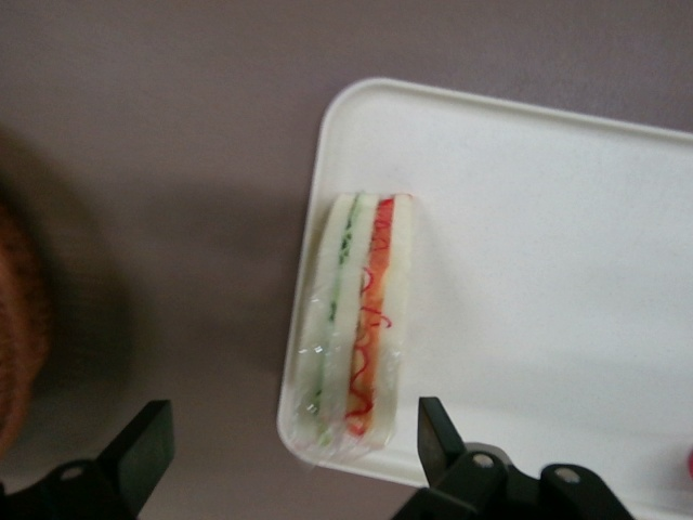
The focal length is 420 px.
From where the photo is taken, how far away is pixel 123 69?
0.263 meters

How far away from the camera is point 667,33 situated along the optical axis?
0.754ft

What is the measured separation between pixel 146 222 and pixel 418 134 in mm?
190

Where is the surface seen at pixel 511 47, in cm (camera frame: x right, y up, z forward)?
(9.3, 12.5, 23.8)

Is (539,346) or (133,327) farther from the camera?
(133,327)

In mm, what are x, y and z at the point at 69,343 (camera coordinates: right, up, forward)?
(-211, -59, 315)

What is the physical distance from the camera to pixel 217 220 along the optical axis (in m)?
0.282

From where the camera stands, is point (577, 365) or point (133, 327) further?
point (133, 327)

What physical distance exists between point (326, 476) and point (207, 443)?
0.097 meters

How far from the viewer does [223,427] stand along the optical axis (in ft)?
1.062

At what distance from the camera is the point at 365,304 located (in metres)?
0.205

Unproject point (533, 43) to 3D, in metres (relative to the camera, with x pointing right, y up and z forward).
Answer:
(0.104, 0.126, 0.237)

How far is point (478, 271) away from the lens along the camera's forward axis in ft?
0.892

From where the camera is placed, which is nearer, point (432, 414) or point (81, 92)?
point (432, 414)

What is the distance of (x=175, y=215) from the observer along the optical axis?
284mm

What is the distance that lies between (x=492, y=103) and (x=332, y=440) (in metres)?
0.204

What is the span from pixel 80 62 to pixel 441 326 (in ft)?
0.945

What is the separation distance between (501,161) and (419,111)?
59 millimetres

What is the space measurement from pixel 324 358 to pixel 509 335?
5.63 inches

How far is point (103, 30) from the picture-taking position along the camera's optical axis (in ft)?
0.847

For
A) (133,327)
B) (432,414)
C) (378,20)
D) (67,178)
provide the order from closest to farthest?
1. (432,414)
2. (378,20)
3. (67,178)
4. (133,327)

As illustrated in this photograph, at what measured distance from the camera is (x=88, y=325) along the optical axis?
0.310 metres

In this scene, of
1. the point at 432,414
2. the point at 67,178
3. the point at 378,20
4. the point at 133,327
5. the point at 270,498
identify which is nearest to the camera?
the point at 432,414
